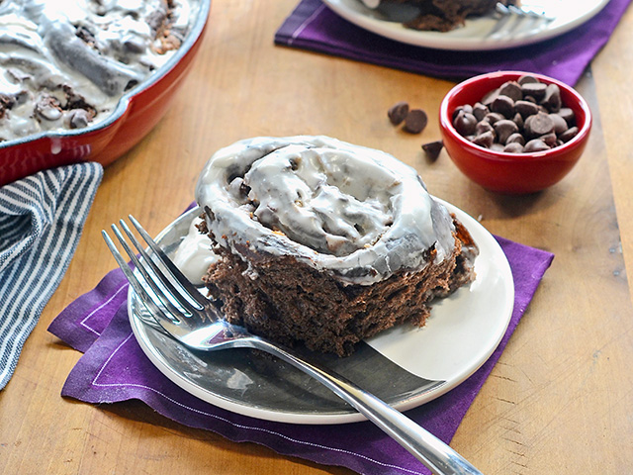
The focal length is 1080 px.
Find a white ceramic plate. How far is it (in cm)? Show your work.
Location: (374, 361)
Endpoints: (163, 373), (507, 323)
Size in pixels = √((507 - 163)² + (373 - 323)²) = 348 px
Actual size ≈ 14.8 cm
Distance = focal length × actual size / size in pixels = 1080 × 14.8 / 348 = 45.9 cm
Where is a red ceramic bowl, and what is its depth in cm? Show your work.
Location: (504, 162)
Endpoints: (441, 125), (580, 156)
Size in pixels = √((580 - 441)² + (156 - 125)²) = 142 px
Actual size ≈ 7.2 cm
Distance = focal length × actual size / size in pixels = 1080 × 7.2 / 142 = 54.8 cm
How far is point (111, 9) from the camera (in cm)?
59.9
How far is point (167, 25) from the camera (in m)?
0.614
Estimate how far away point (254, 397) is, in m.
0.450
